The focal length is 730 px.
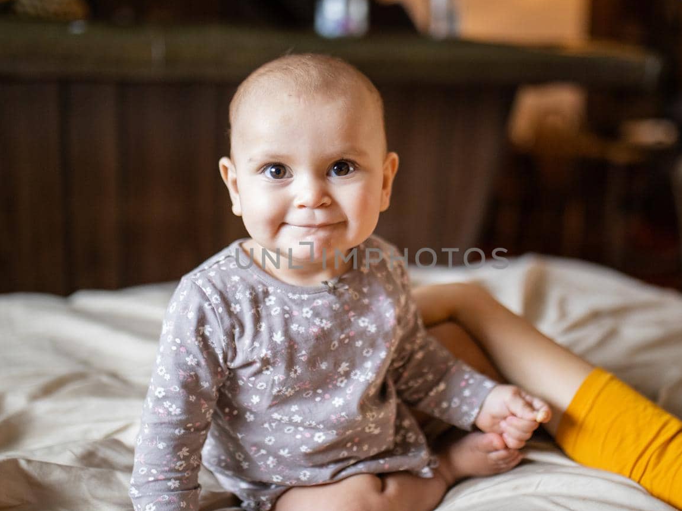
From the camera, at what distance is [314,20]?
12.1ft

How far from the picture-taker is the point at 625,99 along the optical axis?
5.51 metres

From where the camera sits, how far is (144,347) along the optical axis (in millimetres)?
1142

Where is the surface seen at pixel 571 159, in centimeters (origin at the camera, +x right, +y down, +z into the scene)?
(142, -59, 444)

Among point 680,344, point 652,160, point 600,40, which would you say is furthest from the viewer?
point 600,40

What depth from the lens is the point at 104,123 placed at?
6.69ft

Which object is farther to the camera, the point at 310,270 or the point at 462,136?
the point at 462,136

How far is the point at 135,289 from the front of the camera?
1429 mm

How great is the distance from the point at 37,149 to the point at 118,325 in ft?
3.09

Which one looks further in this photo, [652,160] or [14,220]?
[652,160]

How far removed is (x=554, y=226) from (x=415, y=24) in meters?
2.10

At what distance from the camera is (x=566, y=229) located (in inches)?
171

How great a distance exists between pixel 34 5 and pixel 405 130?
120 cm

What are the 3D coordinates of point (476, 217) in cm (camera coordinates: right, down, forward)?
(48, -13, 253)

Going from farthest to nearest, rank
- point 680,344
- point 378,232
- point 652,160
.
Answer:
1. point 652,160
2. point 378,232
3. point 680,344

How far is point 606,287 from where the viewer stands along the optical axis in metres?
1.42

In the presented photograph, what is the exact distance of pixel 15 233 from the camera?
199 centimetres

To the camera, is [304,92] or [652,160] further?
[652,160]

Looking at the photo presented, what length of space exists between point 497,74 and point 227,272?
5.51 feet

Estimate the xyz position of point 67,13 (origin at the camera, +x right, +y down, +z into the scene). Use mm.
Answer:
(-861, -766, 2335)

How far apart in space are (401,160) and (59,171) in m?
1.04

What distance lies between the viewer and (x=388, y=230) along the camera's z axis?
2.43 meters

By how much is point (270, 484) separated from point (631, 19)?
224 inches
